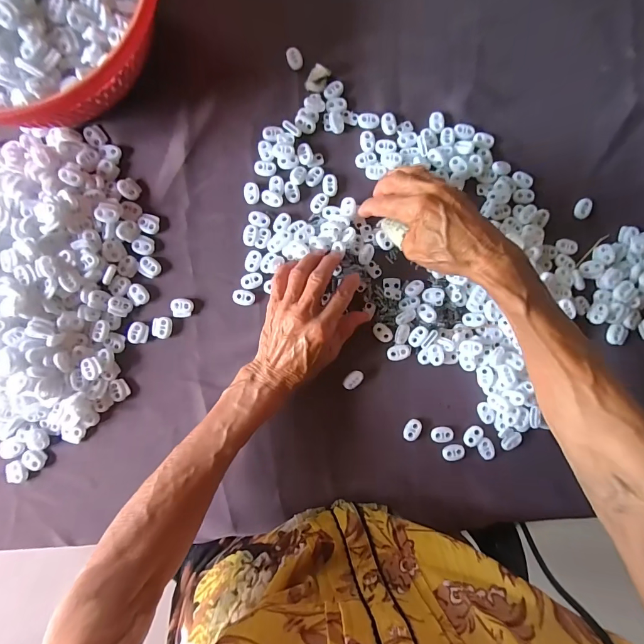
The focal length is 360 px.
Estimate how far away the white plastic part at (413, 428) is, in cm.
38.0
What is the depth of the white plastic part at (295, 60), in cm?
39.4
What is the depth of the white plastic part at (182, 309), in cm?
37.8
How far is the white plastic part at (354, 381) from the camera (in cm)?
37.5
